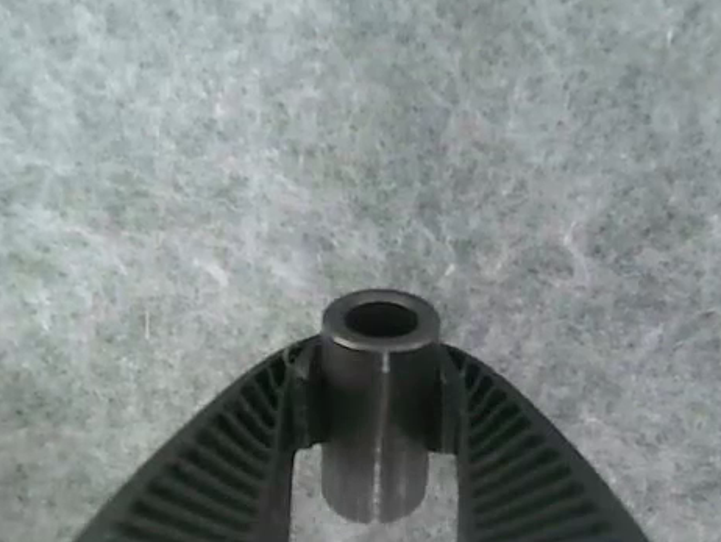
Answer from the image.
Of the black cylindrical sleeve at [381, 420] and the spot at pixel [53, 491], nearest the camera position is the black cylindrical sleeve at [381, 420].
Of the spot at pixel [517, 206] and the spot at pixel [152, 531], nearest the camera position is the spot at pixel [152, 531].
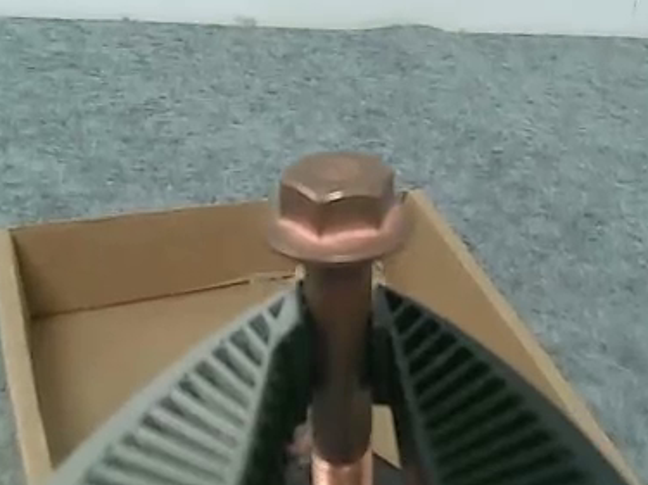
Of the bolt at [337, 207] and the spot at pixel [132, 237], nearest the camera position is the bolt at [337, 207].
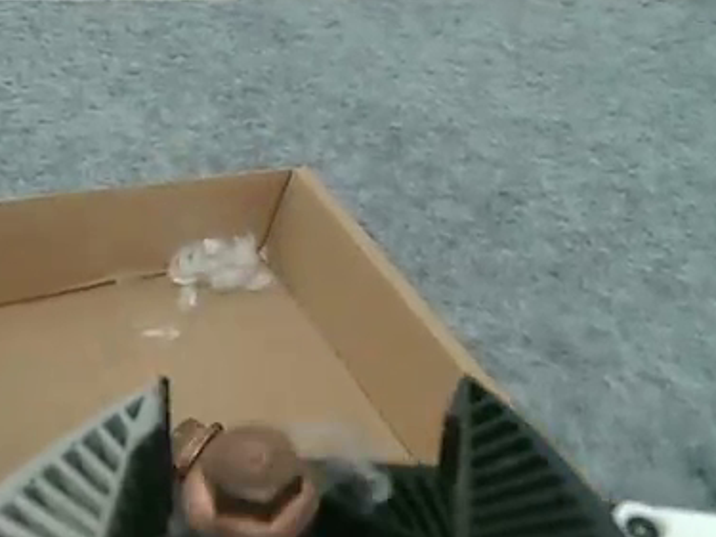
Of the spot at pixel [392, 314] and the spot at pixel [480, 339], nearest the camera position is the spot at pixel [392, 314].
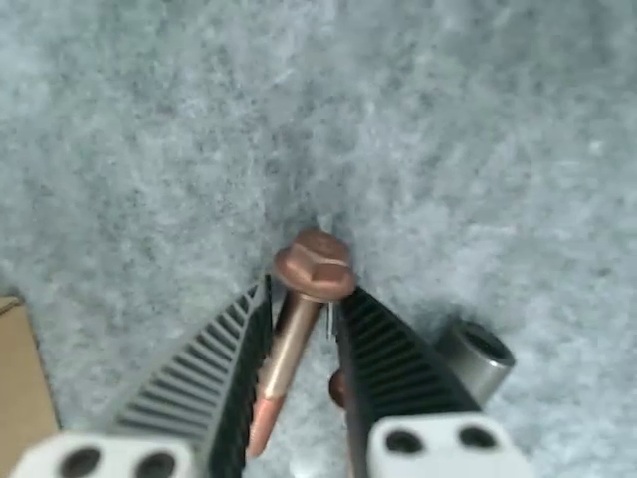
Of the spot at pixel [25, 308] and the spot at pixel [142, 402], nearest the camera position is the spot at pixel [142, 402].
